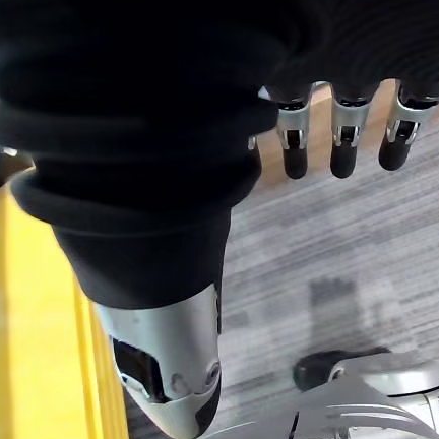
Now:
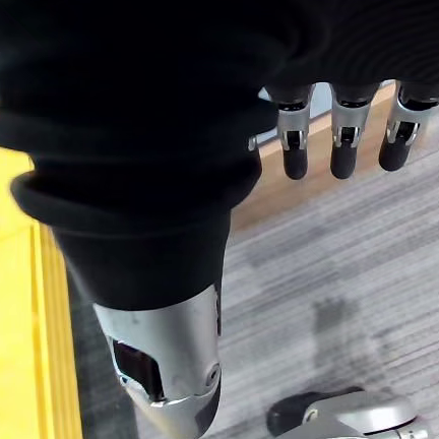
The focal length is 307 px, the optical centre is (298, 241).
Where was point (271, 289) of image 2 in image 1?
[301, 249]
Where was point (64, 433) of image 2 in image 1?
[104, 372]
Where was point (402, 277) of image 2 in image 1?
[437, 244]
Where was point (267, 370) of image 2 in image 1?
[294, 327]
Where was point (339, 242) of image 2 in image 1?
[373, 205]
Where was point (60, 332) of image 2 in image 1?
hidden
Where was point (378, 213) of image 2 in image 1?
[416, 177]
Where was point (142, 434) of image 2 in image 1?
hidden
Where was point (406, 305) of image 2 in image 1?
out of view
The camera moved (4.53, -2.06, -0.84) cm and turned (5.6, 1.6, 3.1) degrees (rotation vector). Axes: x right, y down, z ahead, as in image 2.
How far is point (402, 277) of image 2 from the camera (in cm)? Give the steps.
In image 1: (437, 244)
Lens distortion: small
Corrected for the turn = (437, 244) rotated by (-5.6, -1.6, -3.1) degrees = (428, 267)
Parallax in x = 428 - 402 = 26 px
Pixels from centre = 428 - 298 = 130 px
Depth = (focal length * move right - pixels from centre * move ahead) / parallax = (307 * 4.53 - 130 * (-0.84)) / 26 = (1390.71 - (-109.2)) / 26 = 1499.91 / 26 = 57.7 cm
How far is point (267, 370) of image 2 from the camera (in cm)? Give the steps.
In image 1: (294, 327)
Lens distortion: small
Corrected for the turn = (294, 327) rotated by (-5.6, -1.6, -3.1) degrees = (291, 361)
Parallax in x = 291 - 267 = 24 px
Pixels from centre = 291 - 298 = -7 px
Depth = (focal length * move right - pixels from centre * move ahead) / parallax = (307 * 4.53 - (-7) * (-0.84)) / 24 = (1390.71 - 5.88) / 24 = 1384.83 / 24 = 57.7 cm
